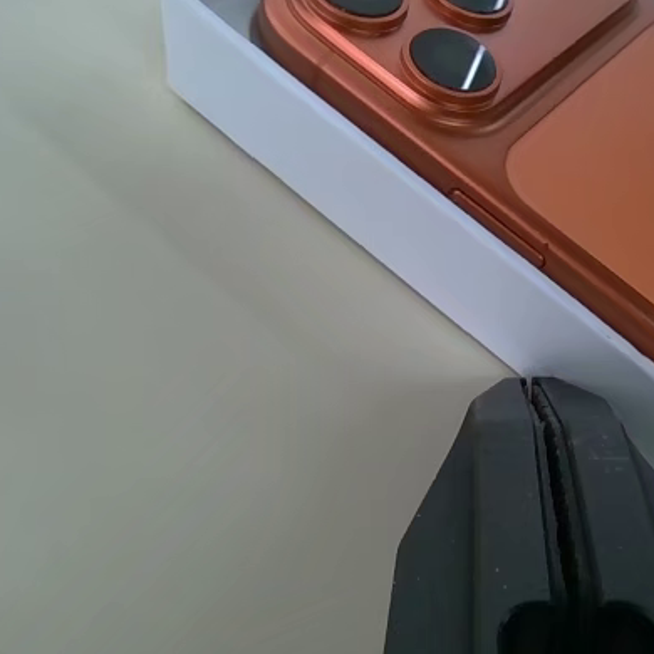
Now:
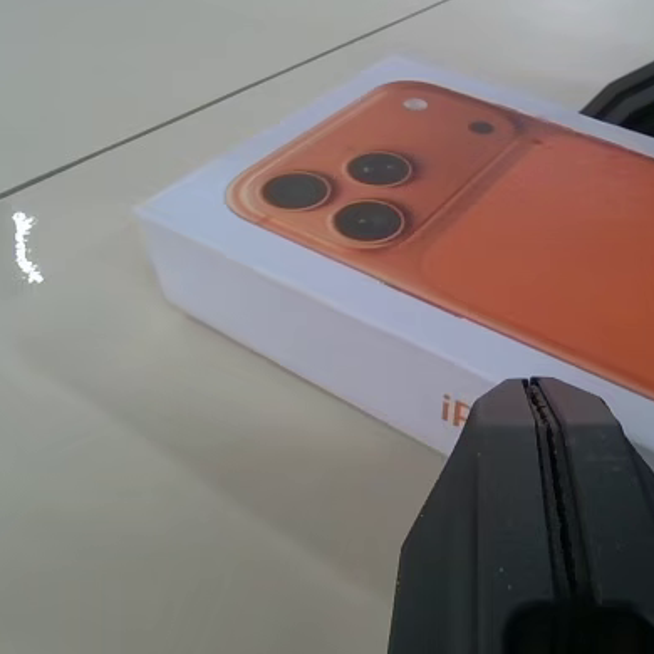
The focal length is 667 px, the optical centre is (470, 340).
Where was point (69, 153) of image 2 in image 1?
out of view
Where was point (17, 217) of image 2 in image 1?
out of view
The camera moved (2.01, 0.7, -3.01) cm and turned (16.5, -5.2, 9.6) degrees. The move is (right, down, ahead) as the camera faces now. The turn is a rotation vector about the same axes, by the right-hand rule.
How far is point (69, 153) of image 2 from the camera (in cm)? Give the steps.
Same point in image 1: out of view, so can't triangulate
Estimated depth ≈ 20.8 cm
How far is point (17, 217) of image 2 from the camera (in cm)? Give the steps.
Same point in image 1: out of view, so can't triangulate
Estimated depth ≈ 18.1 cm
